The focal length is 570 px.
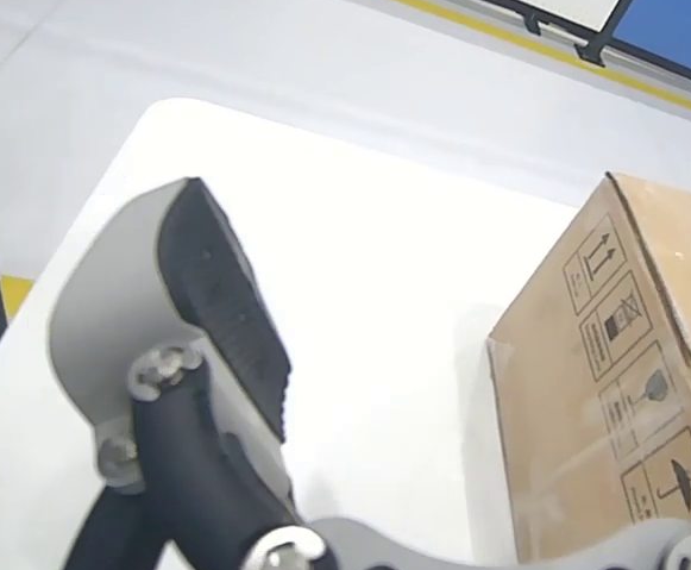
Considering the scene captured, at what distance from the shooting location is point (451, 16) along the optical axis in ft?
7.014

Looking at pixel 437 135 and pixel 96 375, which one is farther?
pixel 437 135

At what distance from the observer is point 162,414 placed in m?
0.081

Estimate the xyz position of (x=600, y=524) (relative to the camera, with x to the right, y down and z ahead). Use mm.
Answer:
(109, 106, 244)

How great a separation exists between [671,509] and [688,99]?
276.1 centimetres

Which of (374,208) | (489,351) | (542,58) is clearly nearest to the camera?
(489,351)

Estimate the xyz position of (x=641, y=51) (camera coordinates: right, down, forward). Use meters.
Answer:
(1.328, -1.060, 2.277)

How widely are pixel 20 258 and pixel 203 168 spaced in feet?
2.622

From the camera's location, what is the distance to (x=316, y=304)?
385 millimetres

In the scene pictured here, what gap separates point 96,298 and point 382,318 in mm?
306

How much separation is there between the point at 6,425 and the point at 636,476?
27.8cm

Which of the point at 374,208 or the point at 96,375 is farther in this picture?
the point at 374,208

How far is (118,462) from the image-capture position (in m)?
0.089

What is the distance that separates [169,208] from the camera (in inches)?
3.79

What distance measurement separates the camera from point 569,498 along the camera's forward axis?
0.270 meters

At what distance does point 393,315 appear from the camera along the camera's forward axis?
1.286 feet

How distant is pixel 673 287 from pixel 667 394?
0.045 meters

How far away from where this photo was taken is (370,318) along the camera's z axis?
38.7cm

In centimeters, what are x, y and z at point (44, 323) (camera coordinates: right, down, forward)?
(-15.1, 1.8, 33.8)

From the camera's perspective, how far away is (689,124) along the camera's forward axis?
2.187 meters

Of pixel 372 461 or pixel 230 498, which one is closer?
pixel 230 498

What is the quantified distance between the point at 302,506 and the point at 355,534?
0.840ft

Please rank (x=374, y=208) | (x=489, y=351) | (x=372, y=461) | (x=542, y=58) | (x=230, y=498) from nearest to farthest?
(x=230, y=498) → (x=372, y=461) → (x=489, y=351) → (x=374, y=208) → (x=542, y=58)
